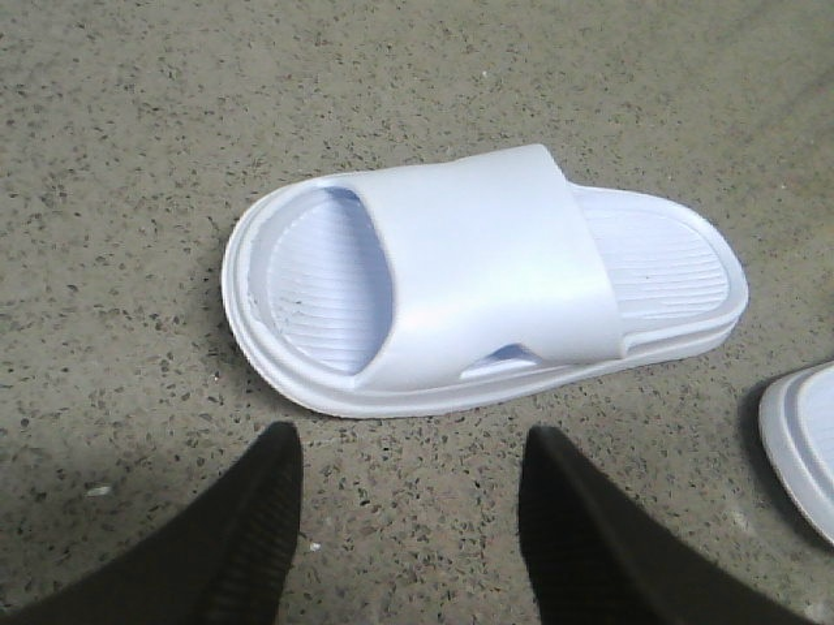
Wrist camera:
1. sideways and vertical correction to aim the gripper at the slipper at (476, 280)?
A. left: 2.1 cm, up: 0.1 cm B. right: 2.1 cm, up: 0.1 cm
B
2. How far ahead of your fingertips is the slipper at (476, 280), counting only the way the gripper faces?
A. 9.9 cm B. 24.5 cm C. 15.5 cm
A
